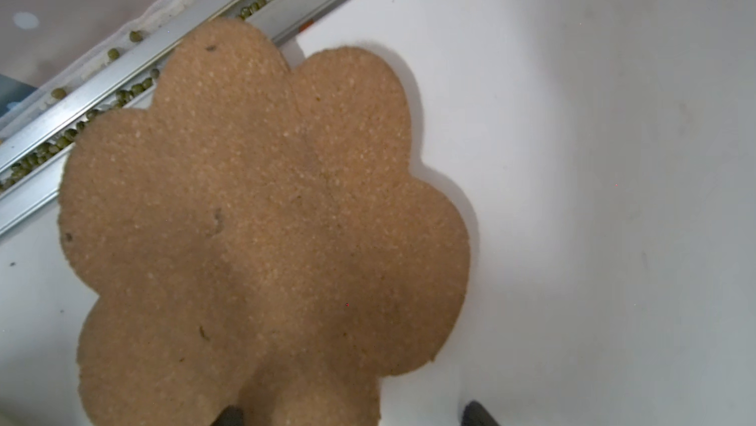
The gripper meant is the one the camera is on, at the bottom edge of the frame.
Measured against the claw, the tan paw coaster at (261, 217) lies left.
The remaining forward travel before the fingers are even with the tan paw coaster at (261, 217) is 24 millimeters.
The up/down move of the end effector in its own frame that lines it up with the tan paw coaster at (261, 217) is 47 millimeters up.
